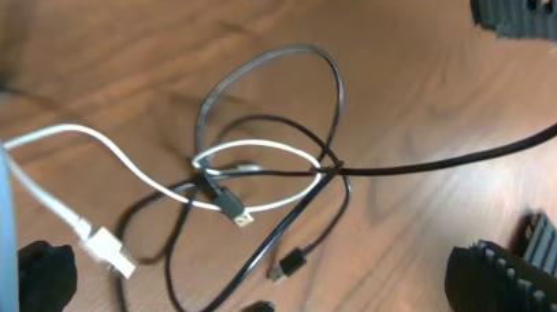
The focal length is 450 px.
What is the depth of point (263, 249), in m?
0.373
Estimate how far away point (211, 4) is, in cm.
42.1
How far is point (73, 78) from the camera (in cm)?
33.4
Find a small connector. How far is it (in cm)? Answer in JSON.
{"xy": [292, 262], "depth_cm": 37.4}
